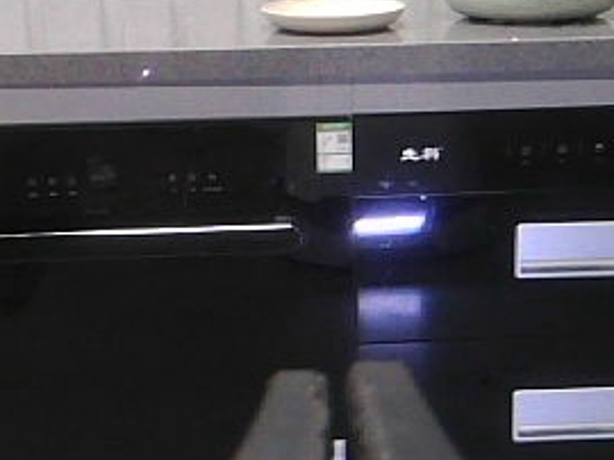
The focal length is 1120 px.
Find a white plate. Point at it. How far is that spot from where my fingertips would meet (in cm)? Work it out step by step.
Where the fingertips would meet: at (336, 437), depth: about 12.0 cm
White plate: at (337, 12), depth: about 157.3 cm
Ahead = object depth - fingertip depth = 157.3 - 12.0 = 145.3 cm
Right of the fingertips: about 0.4 cm
Down from the fingertips: about -23.1 cm
Total distance = sqrt(ahead^2 + right^2 + down^2) = sqrt(145.3^2 + 0.4^2 + (-23.1)^2) = 147.1 cm
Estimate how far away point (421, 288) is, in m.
1.47
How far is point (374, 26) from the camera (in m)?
1.46
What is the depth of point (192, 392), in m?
1.48
